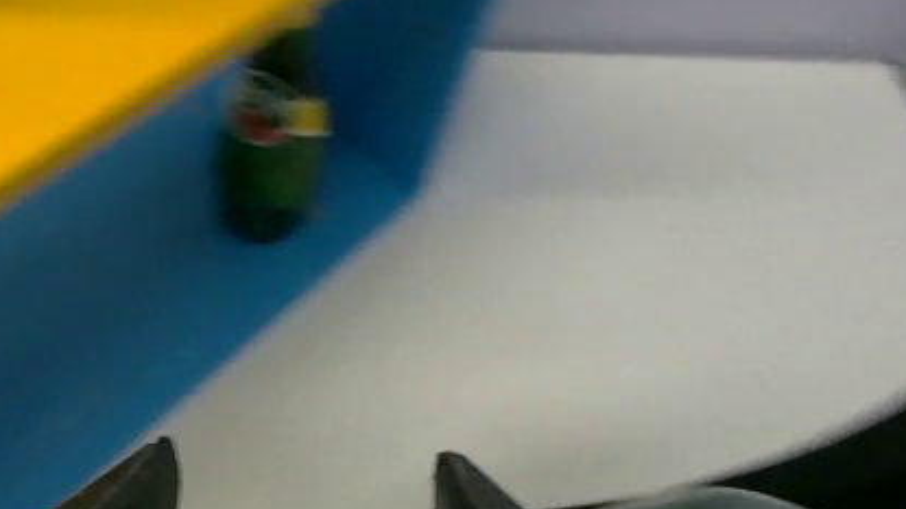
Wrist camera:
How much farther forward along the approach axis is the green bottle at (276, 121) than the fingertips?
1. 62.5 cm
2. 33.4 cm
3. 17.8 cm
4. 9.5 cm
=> 2
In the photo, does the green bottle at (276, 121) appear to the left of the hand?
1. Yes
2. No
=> 1
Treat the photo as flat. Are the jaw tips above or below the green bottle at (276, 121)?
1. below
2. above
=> 1
